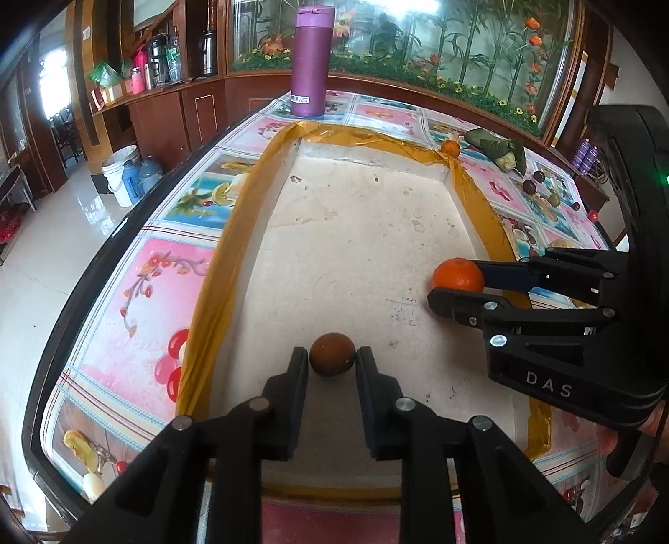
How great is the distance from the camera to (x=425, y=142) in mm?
356

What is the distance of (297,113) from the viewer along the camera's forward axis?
1.210 feet

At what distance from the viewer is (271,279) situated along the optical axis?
0.163 m

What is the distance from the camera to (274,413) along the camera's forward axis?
73mm

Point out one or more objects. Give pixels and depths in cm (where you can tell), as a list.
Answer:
- white foam tray (356, 234): 19.6 cm
- purple flask (312, 63)
- small round brown fruit (333, 354): 11.4 cm
- mandarin (458, 274): 14.3 cm

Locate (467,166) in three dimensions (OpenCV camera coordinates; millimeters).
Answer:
(210, -187, 323)

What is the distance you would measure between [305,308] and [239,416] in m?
0.091

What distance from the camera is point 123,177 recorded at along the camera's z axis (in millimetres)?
1058

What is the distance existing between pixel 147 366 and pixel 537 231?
417 mm

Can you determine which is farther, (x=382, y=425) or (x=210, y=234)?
(x=210, y=234)

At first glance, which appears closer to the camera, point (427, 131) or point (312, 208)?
point (312, 208)

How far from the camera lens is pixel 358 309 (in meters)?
0.157

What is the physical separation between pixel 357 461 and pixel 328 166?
0.842ft

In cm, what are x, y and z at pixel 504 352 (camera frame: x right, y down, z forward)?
(6.2, 2.3, 7.4)

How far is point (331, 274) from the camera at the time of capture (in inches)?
6.72

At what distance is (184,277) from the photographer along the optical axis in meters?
0.160

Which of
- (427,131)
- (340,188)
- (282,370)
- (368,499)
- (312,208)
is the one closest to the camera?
(368,499)

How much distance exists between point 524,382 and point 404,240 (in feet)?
0.495
